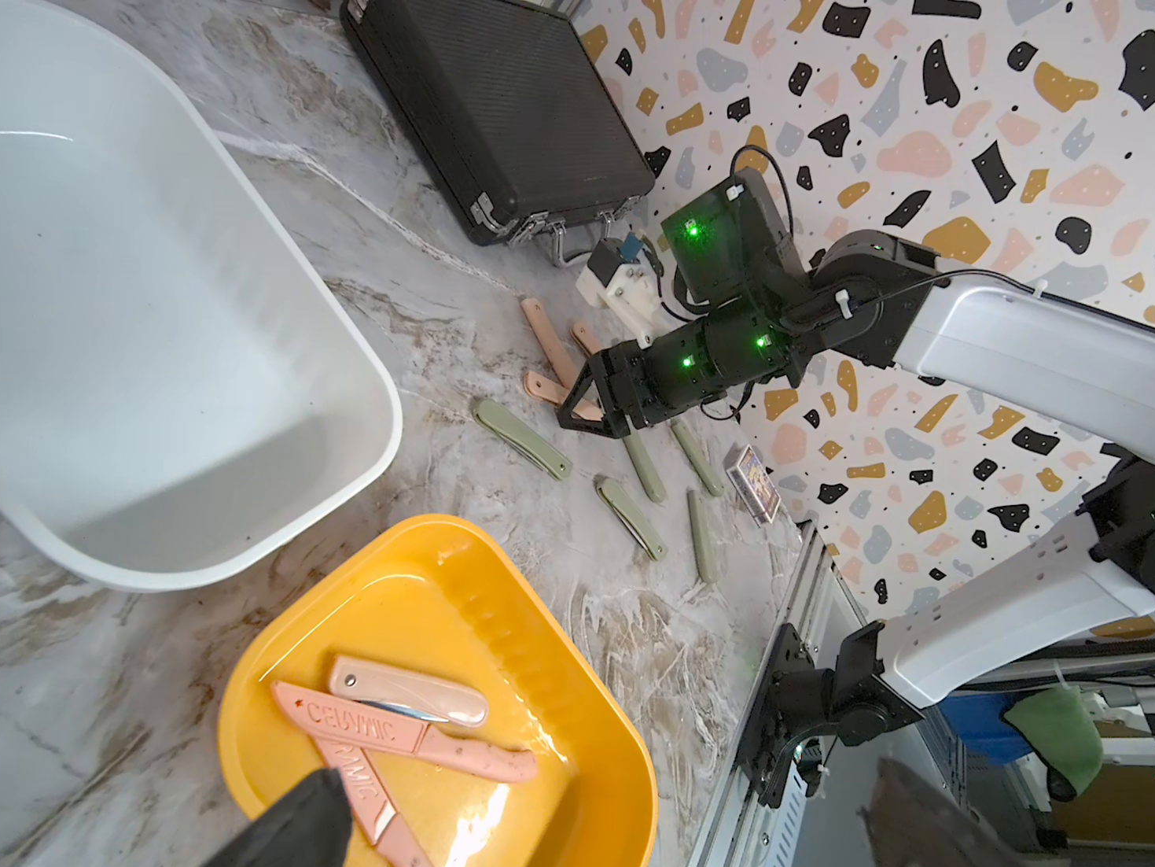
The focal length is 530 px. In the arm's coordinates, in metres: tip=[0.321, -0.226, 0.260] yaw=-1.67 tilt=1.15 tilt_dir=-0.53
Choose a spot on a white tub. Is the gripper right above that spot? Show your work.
White tub: pixel (111, 339)
Spot straight below the gripper: (257, 805)
Error right in the image ~ -0.121 m
Error up in the image ~ 0.190 m
Image right, in the arm's axes = (cos(yaw), sin(yaw)) = (cos(-1.67), sin(-1.67)) = (-0.099, -0.995)
Image up, in the arm's axes = (-sin(yaw), cos(yaw)) = (0.995, -0.099)
Move = error right * image right + error up * image up = -0.121 * (-0.099, -0.995) + 0.190 * (0.995, -0.099) = (0.201, 0.102) m
Target = tip + move = (0.321, -0.226) + (0.201, 0.102) = (0.522, -0.124) m
Length of the move = sqrt(0.201**2 + 0.102**2) = 0.225 m
Lined up (within 0.02 m)? 0.225 >= 0.02, so no
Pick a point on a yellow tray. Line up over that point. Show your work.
Yellow tray: pixel (541, 850)
Spot straight below the gripper: (257, 805)
Error right in the image ~ 0.166 m
Error up in the image ~ -0.023 m
Image right, in the arm's axes = (cos(yaw), sin(yaw)) = (cos(-1.67), sin(-1.67)) = (-0.099, -0.995)
Image up, in the arm's axes = (-sin(yaw), cos(yaw)) = (0.995, -0.099)
Move = error right * image right + error up * image up = 0.166 * (-0.099, -0.995) + (-0.023) * (0.995, -0.099) = (-0.039, -0.163) m
Target = tip + move = (0.321, -0.226) + (-0.039, -0.163) = (0.282, -0.389) m
Length of the move = sqrt((-0.039)**2 + (-0.163)**2) = 0.168 m
Lined up before moving (within 0.02 m)? 0.168 >= 0.02, so no
